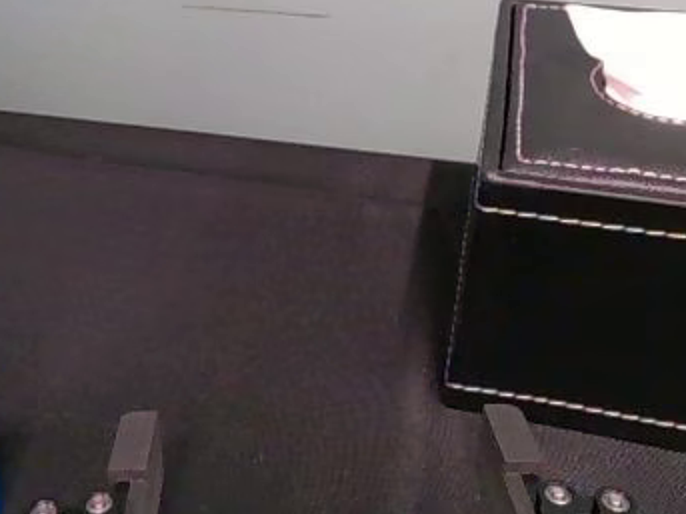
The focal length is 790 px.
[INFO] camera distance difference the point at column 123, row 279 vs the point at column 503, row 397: 49 millimetres.
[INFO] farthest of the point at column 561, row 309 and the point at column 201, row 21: The point at column 201, row 21.
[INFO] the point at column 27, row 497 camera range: 241 millimetres.
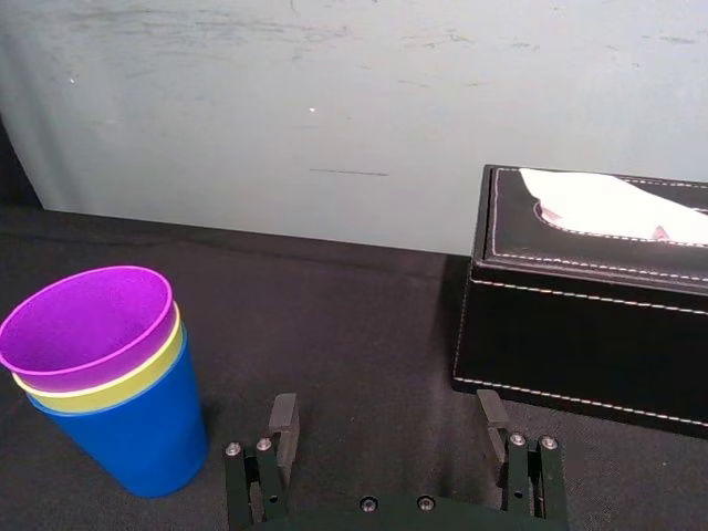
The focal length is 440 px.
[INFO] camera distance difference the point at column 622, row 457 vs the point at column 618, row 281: 33 millimetres.
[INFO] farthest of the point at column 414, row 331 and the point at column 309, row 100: The point at column 309, row 100.
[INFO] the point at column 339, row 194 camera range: 674 millimetres.
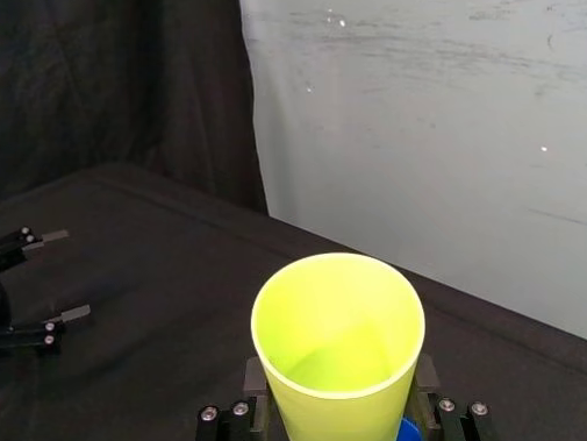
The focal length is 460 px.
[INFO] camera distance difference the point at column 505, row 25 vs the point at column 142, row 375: 158 millimetres.
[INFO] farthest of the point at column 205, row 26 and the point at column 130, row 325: The point at column 205, row 26.
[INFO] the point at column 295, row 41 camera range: 779 millimetres.
